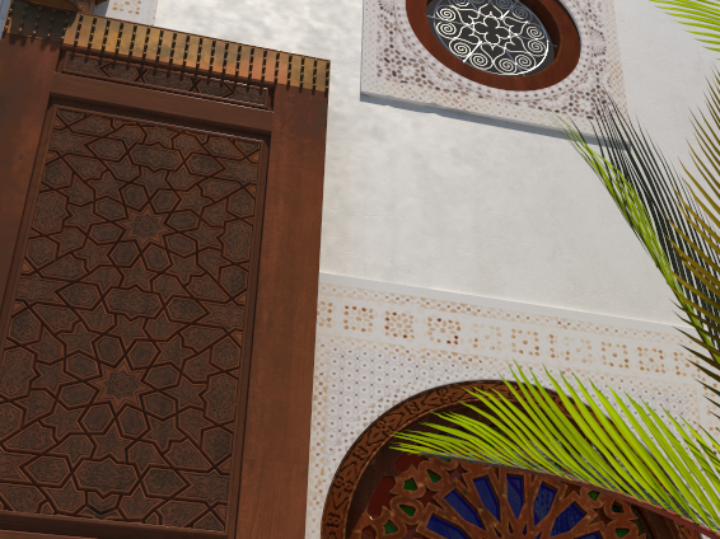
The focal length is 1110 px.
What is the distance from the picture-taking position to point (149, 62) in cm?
205

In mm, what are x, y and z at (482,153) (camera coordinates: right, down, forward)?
(241, -225, 2200)

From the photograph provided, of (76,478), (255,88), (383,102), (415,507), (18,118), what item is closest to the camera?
(76,478)

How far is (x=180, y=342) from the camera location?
1731 millimetres

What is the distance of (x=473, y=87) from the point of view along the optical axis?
90.2 inches

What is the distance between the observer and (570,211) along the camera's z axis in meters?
2.16

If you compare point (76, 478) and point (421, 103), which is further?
point (421, 103)

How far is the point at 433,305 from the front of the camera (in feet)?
6.40

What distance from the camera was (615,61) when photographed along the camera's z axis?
95.8 inches

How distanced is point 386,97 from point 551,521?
91 centimetres

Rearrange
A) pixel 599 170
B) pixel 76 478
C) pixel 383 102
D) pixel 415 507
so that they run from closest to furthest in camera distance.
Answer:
pixel 599 170, pixel 76 478, pixel 415 507, pixel 383 102

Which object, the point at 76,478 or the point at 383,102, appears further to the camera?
the point at 383,102

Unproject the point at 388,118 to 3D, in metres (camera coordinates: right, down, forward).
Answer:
(0.06, -0.29, 2.20)

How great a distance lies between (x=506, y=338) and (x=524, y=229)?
10.4 inches

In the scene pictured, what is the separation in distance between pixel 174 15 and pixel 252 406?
90 cm

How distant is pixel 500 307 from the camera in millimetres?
1980

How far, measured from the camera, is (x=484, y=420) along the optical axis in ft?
6.11

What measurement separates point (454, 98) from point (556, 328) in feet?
1.80

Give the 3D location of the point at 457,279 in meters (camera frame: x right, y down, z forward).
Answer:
(0.18, 0.02, 2.00)

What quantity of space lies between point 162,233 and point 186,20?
57 cm

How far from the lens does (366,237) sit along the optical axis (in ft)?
6.62

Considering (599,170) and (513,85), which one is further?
(513,85)

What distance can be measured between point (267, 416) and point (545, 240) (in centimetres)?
70
